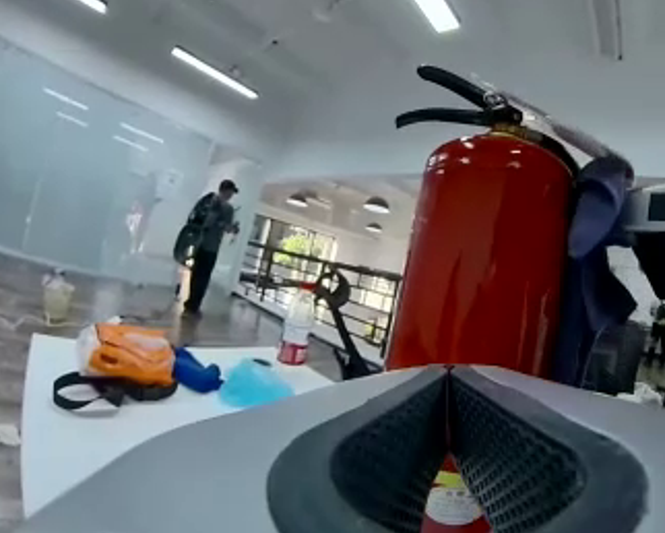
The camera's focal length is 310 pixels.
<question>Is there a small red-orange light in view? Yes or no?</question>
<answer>No.</answer>
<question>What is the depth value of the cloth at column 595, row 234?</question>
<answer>Looks like 0.5ft.</answer>
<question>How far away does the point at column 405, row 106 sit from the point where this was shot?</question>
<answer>Maybe 11.9ft.</answer>
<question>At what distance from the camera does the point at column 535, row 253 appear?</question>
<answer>It's about 0.6ft away.</answer>
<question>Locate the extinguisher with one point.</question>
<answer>column 486, row 267</answer>
